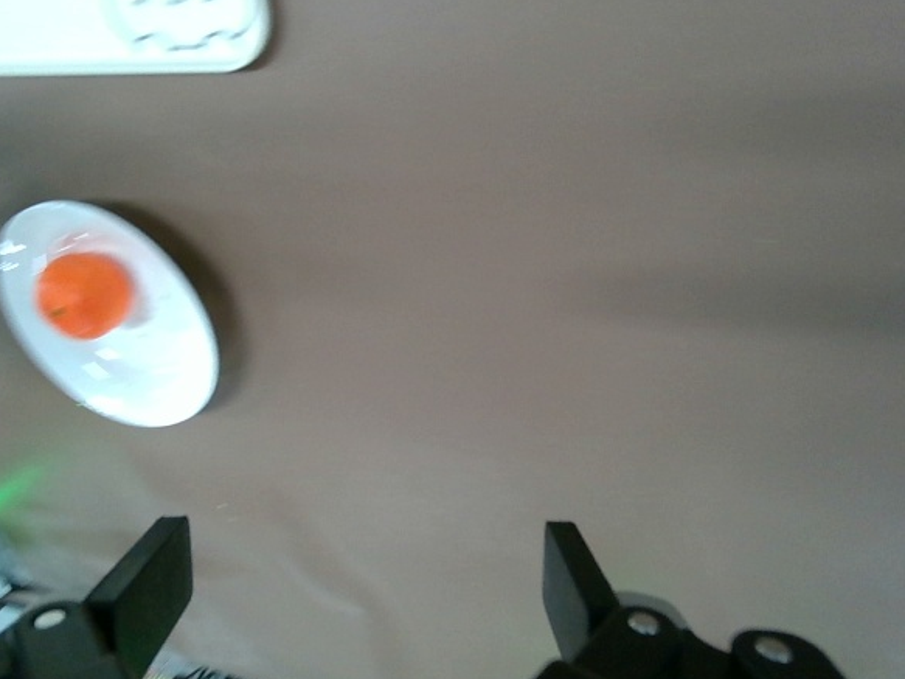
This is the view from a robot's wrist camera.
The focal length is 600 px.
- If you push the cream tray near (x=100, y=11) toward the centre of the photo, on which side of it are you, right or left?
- left
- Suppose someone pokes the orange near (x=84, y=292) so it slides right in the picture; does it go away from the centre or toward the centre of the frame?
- toward the centre
